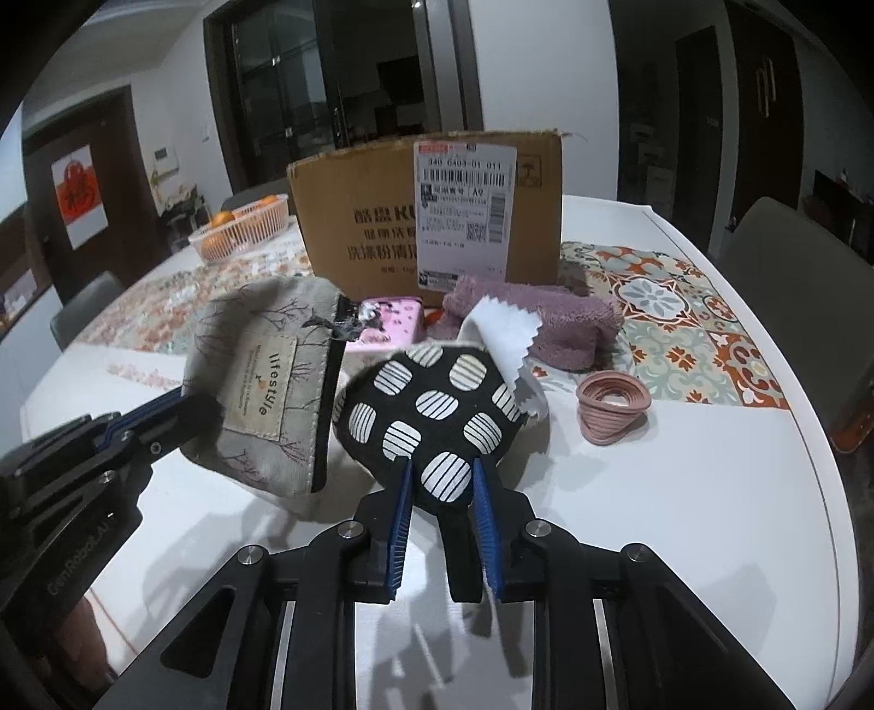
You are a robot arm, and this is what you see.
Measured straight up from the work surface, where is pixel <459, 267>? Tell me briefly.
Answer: Pixel <459, 267> is 1.7 inches above the work surface.
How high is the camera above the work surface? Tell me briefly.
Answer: The camera is 6.2 inches above the work surface.
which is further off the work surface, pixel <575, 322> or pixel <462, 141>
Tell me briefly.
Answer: The one that's higher is pixel <462, 141>.
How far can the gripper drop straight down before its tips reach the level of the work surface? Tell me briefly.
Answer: To bring its tips level with the work surface, the hand must descend 1.7 inches.
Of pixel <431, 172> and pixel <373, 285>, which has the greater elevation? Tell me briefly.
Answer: Of pixel <431, 172> and pixel <373, 285>, pixel <431, 172> is higher.
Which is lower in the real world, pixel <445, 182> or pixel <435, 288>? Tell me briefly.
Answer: Of pixel <445, 182> and pixel <435, 288>, pixel <435, 288> is lower.
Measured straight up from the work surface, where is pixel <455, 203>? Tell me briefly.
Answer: Measured up from the work surface, pixel <455, 203> is at 3.9 inches.
